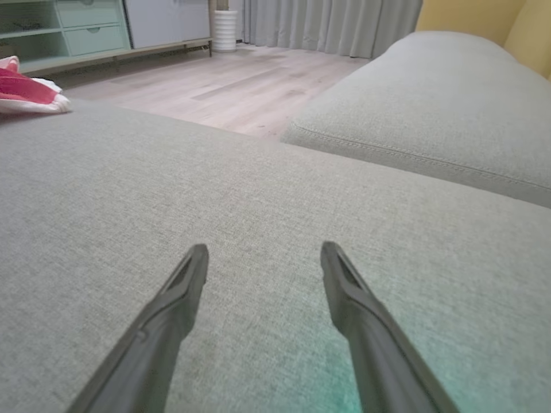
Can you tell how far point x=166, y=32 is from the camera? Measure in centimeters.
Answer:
Close to 228.2 centimeters.
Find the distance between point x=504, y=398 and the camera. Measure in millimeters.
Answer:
Approximately 95 millimeters.
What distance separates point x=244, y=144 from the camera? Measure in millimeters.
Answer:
It's about 273 millimeters away.
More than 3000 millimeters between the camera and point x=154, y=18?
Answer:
no
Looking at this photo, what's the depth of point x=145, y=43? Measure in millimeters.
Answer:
Somewhere near 2137 millimeters.
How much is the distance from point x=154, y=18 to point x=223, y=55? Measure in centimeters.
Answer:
It's about 88.2 centimeters.
